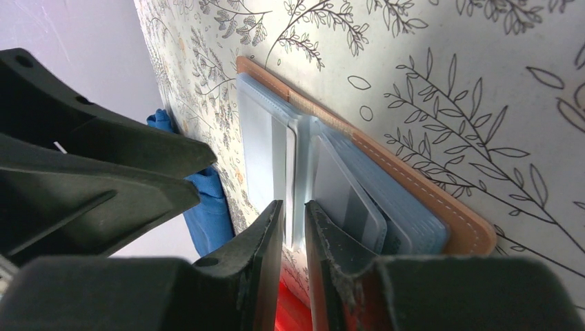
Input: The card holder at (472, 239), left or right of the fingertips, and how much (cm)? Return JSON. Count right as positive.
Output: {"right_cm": 5.2}
